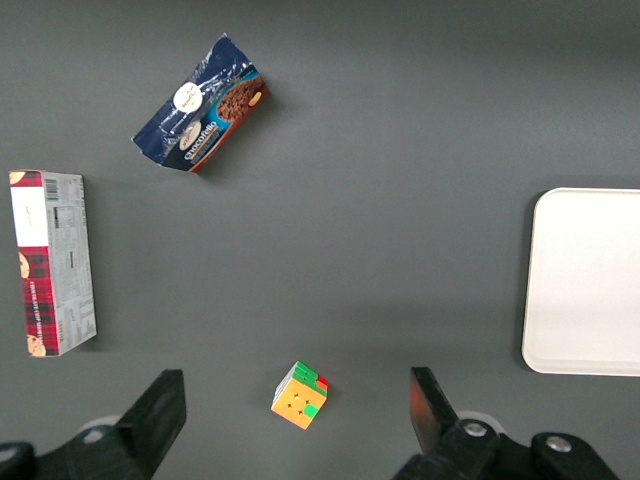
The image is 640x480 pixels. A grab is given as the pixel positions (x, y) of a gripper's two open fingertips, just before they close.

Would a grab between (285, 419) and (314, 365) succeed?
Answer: Yes

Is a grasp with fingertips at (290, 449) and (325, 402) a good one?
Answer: No

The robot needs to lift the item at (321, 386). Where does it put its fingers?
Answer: [[272, 381], [328, 405]]

